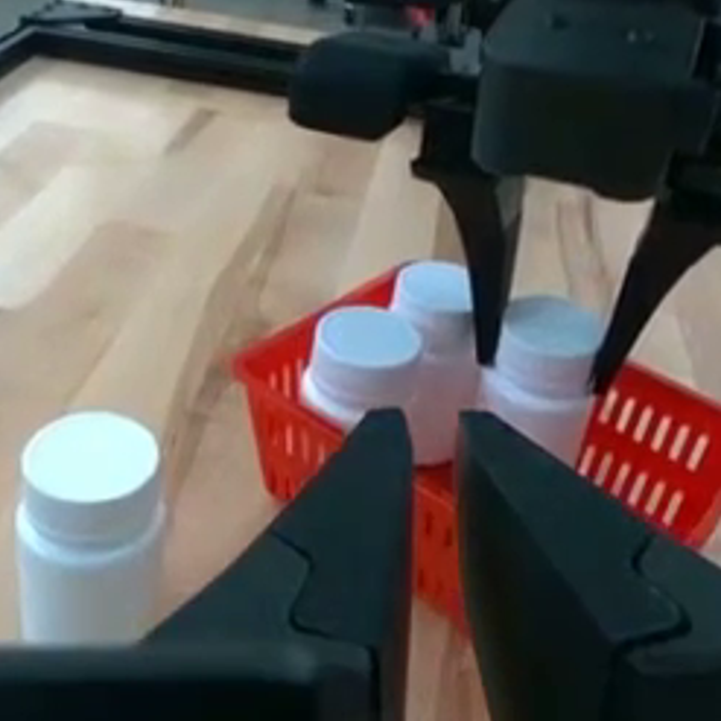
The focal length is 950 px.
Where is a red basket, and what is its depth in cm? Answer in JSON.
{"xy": [669, 448], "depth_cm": 34.1}
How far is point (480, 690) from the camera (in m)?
0.285
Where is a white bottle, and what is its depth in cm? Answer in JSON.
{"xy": [91, 512], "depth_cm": 23.7}
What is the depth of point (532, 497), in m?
0.081
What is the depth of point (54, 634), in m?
0.259
